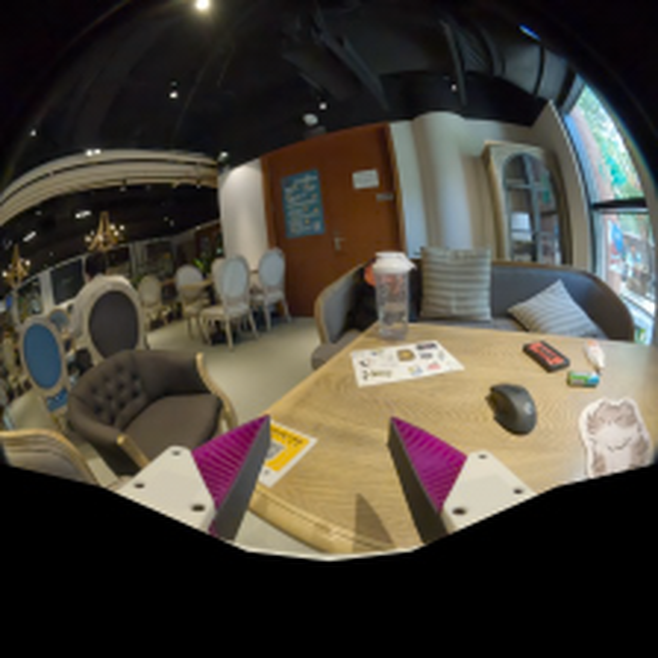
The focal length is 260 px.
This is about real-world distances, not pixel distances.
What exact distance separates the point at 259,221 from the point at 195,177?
1.620 meters

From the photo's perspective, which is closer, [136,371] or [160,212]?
[136,371]

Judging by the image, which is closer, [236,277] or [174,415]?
[174,415]

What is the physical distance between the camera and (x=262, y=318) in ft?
11.781

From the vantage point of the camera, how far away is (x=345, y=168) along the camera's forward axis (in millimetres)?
2728

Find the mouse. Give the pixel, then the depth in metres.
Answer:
(515, 406), 0.285 metres

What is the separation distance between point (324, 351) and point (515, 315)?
1.101 m

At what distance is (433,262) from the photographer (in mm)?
1365

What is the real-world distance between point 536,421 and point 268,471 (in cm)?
39.4

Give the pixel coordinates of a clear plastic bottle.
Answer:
[392, 292]

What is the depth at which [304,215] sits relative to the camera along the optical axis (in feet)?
10.448

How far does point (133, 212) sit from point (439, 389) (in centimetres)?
589.7

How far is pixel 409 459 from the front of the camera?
0.105 metres

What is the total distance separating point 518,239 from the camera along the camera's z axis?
1.810 m

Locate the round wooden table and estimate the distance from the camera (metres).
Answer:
(353,442), 0.337 metres

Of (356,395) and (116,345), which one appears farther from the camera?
(116,345)

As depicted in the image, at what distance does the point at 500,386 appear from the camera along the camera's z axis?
33.6 centimetres

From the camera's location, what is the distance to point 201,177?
3.395 m

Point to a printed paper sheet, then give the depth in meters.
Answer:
(406, 362), 0.538 meters

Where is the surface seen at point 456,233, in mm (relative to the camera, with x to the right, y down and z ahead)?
(1320, -980, 2306)

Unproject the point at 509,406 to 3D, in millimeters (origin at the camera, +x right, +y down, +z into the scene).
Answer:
(266, 116, 296)
